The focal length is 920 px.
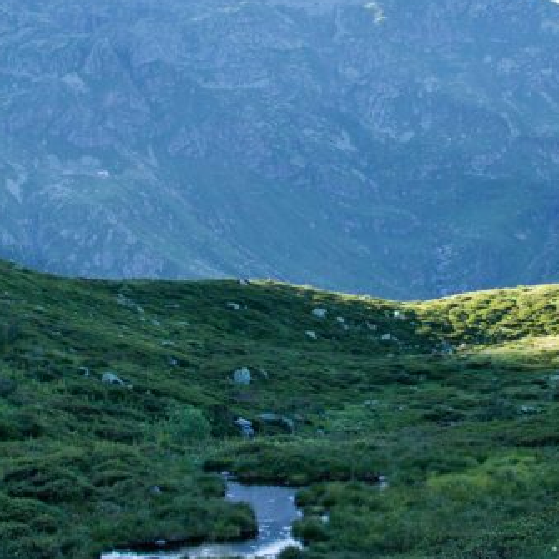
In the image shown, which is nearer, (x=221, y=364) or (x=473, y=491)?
(x=473, y=491)

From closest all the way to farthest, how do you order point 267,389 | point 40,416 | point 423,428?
point 40,416 < point 423,428 < point 267,389

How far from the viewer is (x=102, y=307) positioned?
70.4 metres

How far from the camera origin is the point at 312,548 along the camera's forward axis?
88.8 ft

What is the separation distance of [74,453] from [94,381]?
13.3 meters

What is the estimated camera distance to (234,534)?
2876 centimetres

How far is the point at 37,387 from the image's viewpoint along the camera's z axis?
43034mm

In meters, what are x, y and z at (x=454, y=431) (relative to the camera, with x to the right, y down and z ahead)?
(8.67, 7.34, 45.94)

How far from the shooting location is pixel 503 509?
28.4m

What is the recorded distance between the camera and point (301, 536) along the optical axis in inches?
1126

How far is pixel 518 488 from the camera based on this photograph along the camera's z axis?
104ft

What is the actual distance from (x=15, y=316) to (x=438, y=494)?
29.4 metres

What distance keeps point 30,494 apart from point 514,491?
597 inches

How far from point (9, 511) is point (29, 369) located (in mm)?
19326

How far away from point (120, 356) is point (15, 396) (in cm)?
1372

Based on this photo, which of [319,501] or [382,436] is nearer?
[319,501]

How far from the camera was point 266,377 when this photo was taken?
198ft

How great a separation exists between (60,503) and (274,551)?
648 cm

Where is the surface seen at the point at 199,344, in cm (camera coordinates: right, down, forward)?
(-541, 434, 6687)

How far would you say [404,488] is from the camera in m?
33.8

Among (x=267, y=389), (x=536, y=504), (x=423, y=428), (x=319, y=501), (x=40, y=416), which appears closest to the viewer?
(x=536, y=504)

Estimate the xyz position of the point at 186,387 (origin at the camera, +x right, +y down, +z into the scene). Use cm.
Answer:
(-476, 553, 5084)

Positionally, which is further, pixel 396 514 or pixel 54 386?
pixel 54 386
